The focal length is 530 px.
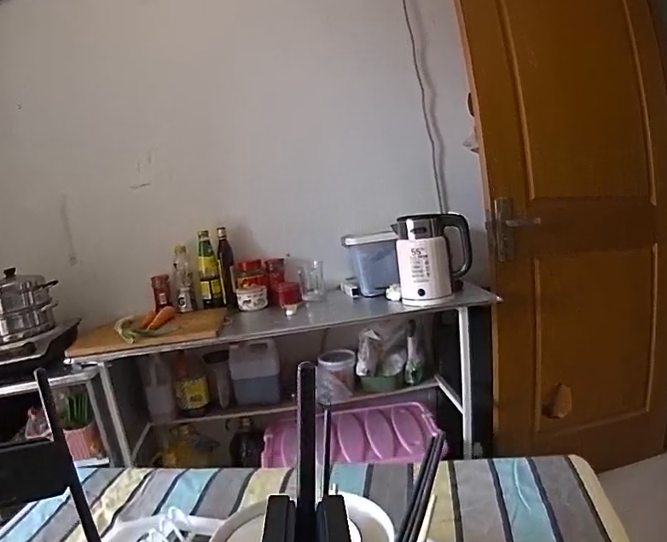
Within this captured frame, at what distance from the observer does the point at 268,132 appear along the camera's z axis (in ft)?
5.700

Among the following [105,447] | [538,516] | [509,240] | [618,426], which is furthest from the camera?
[618,426]

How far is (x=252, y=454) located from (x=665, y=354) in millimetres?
1532

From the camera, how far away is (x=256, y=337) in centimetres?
134.6

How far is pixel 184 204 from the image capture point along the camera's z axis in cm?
173.1

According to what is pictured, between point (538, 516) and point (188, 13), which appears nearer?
point (538, 516)

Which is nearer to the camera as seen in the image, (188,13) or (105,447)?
(105,447)

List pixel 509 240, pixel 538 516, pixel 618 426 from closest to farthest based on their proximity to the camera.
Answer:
pixel 538 516 < pixel 509 240 < pixel 618 426

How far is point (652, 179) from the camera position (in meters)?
1.528

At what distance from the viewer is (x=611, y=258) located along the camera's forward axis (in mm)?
1542

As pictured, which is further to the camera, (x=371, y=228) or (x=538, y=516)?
(x=371, y=228)

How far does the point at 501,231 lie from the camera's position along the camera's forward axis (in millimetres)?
1480

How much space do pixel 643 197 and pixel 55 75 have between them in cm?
204.9

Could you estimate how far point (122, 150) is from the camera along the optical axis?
1.691 metres

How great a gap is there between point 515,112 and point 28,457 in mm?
1544

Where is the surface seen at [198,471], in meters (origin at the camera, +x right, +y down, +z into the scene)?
(-0.184, 0.269, 0.660)

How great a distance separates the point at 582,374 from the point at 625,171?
2.258ft

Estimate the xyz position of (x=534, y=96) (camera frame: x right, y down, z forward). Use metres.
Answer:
(0.595, -0.544, 1.442)

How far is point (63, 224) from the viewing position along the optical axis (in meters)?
1.691

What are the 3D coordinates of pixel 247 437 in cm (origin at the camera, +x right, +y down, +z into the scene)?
(-29.1, 56.2, 170.7)

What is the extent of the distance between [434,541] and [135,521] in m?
0.342

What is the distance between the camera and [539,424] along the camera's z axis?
159.5 cm

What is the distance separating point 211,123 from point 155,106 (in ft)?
0.686
